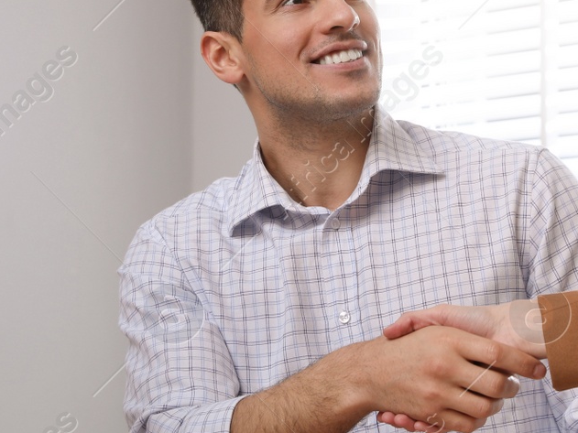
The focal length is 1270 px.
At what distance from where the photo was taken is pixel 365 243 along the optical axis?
201 cm

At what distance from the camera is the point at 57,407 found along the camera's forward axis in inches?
133

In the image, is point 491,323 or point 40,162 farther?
point 40,162

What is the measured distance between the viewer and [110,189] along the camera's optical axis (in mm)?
3595

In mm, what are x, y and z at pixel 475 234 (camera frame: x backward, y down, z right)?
(-1957, 28, 288)

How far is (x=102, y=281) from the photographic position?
3554mm

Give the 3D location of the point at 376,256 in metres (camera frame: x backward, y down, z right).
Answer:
(-2.00, 0.06, 0.14)

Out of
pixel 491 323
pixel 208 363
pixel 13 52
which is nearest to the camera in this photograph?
pixel 491 323

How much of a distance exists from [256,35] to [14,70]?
1258 mm

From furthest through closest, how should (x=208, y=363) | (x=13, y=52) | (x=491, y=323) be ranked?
(x=13, y=52) > (x=208, y=363) > (x=491, y=323)

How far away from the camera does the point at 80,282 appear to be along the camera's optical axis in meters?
3.49

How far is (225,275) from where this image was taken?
203cm

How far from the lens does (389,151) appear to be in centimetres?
206

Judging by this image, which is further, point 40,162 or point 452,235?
point 40,162

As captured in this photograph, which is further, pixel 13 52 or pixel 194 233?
pixel 13 52

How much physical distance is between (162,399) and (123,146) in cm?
183

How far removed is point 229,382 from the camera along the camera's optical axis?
76.8 inches

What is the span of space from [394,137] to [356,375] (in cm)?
57

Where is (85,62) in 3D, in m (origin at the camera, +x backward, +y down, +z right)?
(-3.52, -0.42, -0.56)

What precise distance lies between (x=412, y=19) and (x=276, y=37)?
1.40 m

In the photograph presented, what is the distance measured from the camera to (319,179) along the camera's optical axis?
7.01 ft

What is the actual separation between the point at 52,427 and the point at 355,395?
190cm

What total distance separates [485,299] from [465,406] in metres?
0.46
